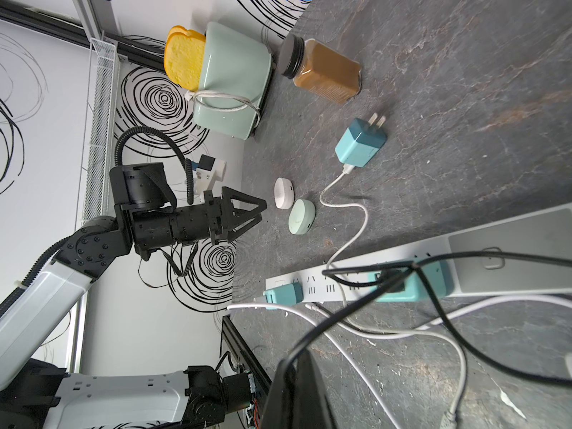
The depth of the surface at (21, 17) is 640 mm.
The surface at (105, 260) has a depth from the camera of 355 mm.
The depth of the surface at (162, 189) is 360 mm.
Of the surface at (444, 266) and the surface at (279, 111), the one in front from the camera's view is the surface at (444, 266).
